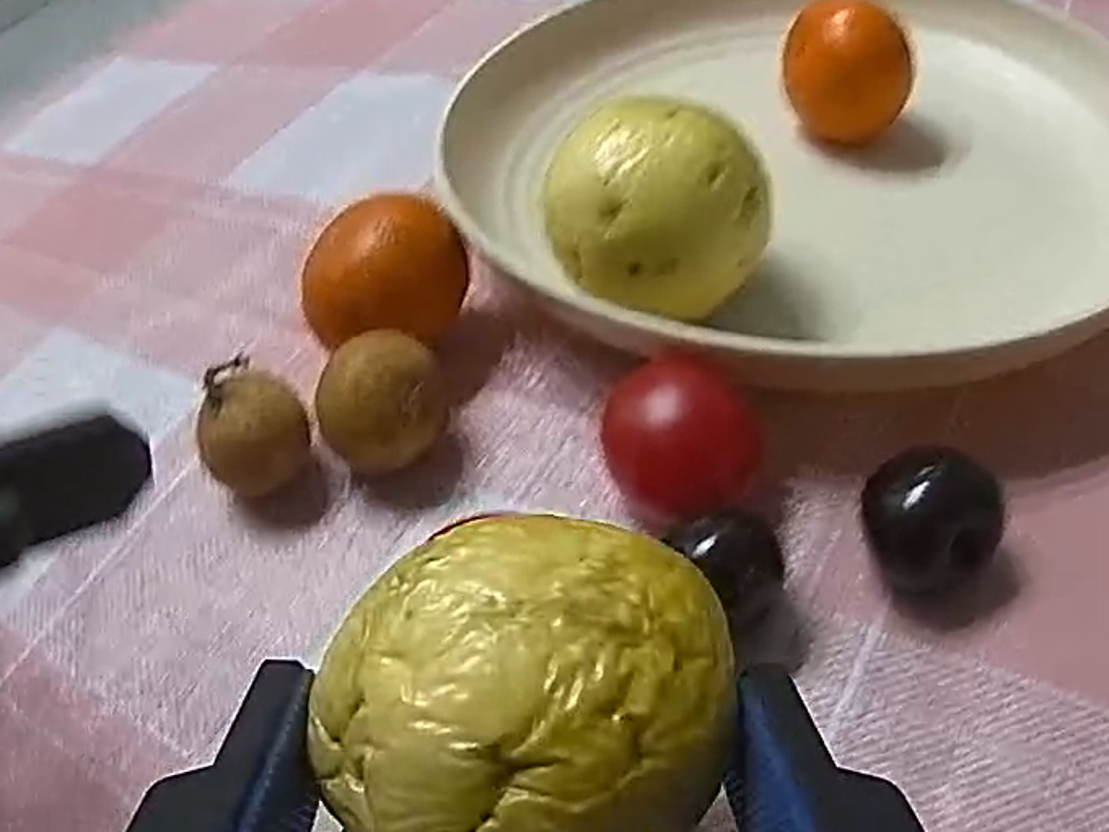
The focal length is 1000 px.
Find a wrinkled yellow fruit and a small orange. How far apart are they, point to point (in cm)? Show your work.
Wrinkled yellow fruit: at (517, 735), depth ≈ 9.3 cm
Small orange: at (390, 266), depth ≈ 20.9 cm
Gap across the image ≈ 7.2 cm
Depth gap = 20.9 - 9.3 = 11.6 cm
Straight-line distance = √(gap across the image² + depth gap²) = √(7.2² + 11.6²) = 13.7 cm
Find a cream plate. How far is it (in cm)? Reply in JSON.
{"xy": [1031, 191], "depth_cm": 22.9}
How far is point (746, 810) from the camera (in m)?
0.10
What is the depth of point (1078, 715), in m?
0.14
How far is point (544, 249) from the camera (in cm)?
24.2
